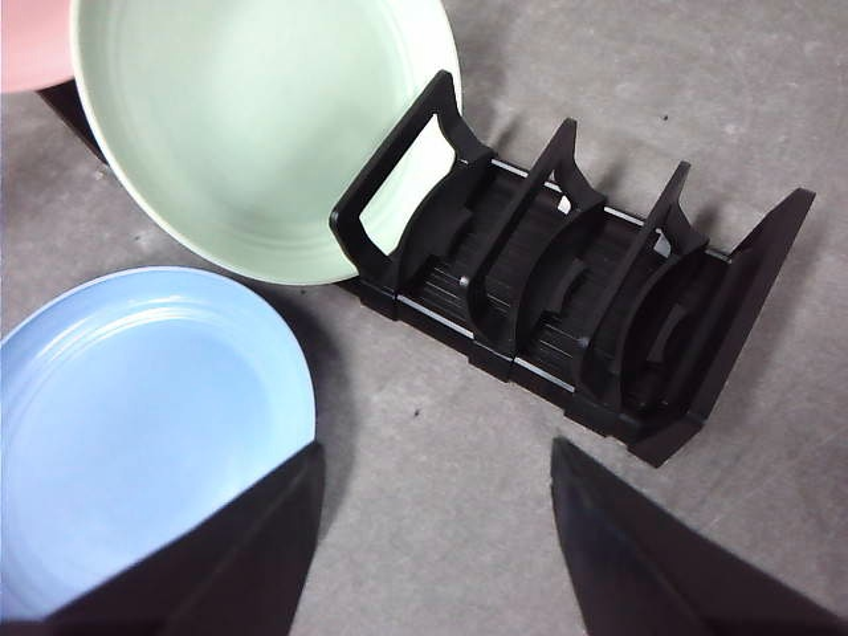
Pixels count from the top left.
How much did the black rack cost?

The photo can't tell that.

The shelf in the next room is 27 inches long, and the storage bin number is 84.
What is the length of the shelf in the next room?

27 inches

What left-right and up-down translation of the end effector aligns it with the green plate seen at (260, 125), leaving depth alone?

Left 8.9cm, then up 5.3cm

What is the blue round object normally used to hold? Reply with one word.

Food

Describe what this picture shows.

A black rack with upright dividers sits on a grey surface beside a light green plate and a blue plate, with part of a pink item in the top left corner and dark gripper fingers at the bottom.

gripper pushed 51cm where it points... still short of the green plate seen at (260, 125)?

No

